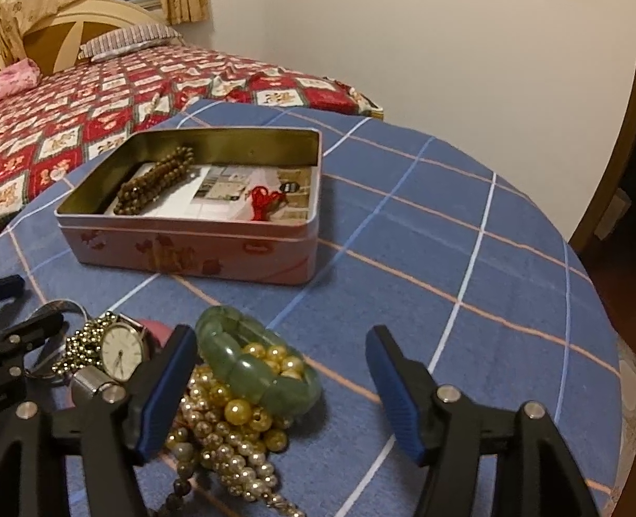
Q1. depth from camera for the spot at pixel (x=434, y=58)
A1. 1117 millimetres

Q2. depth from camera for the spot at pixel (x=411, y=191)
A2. 293 millimetres

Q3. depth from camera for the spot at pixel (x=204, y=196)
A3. 269 millimetres

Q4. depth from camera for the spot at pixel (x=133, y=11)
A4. 1335 millimetres

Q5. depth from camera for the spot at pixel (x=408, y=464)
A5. 127 millimetres

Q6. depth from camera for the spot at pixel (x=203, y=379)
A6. 128 millimetres

